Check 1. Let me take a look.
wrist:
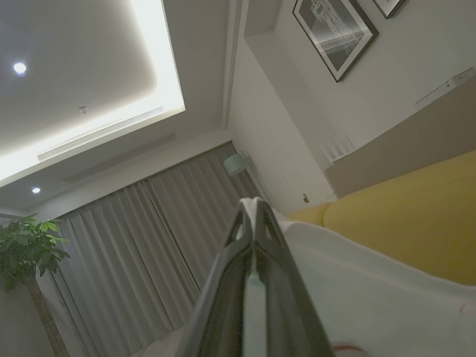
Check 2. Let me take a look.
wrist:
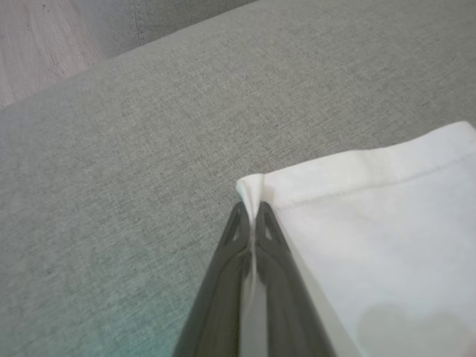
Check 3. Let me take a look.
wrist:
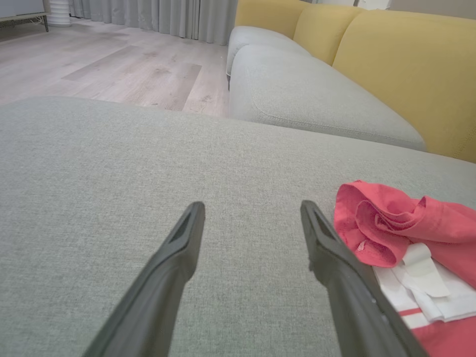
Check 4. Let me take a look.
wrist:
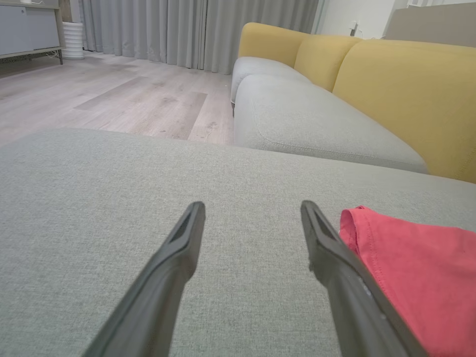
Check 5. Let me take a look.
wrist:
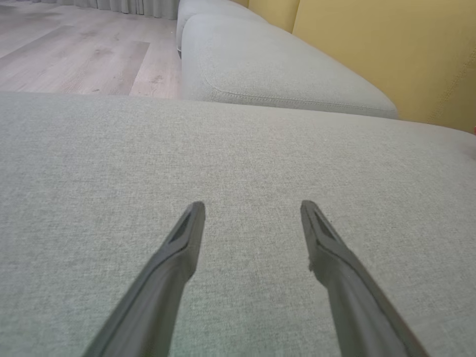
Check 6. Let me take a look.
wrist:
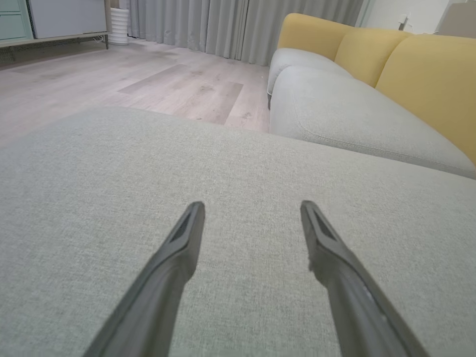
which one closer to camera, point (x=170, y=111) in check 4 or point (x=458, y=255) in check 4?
point (x=458, y=255) in check 4
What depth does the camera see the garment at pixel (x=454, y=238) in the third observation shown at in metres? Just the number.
0.19
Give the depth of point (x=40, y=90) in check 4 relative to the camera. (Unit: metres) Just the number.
1.69
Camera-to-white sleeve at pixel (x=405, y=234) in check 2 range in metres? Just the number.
0.10
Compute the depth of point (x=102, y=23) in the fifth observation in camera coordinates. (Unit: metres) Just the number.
2.30
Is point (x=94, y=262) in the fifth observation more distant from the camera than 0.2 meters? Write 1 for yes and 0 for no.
0
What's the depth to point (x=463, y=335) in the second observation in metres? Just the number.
0.08
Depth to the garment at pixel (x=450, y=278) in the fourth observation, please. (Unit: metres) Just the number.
0.20
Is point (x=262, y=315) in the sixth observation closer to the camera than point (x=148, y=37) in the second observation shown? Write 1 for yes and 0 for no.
1
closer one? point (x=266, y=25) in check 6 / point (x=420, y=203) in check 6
point (x=420, y=203) in check 6
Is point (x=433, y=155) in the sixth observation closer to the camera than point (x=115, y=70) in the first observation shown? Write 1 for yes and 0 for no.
1
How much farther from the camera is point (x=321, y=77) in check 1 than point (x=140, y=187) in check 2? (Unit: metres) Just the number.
1.70
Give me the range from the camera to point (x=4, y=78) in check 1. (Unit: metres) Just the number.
1.77
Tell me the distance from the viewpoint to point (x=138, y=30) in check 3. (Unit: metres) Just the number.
3.12
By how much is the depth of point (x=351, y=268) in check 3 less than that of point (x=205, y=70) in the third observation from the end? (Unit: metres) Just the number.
3.43
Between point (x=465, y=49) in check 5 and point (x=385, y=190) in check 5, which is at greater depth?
point (x=465, y=49) in check 5
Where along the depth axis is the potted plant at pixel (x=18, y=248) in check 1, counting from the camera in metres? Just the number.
2.37
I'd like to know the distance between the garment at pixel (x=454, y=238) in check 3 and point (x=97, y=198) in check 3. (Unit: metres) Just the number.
0.32
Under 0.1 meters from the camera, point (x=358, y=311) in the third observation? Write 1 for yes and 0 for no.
1
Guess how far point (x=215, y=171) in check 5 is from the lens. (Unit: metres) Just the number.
0.21
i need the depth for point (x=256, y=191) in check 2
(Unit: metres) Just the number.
0.11
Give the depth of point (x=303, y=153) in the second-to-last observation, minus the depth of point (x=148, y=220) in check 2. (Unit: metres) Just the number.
0.15
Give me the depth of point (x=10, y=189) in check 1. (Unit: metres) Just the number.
2.79
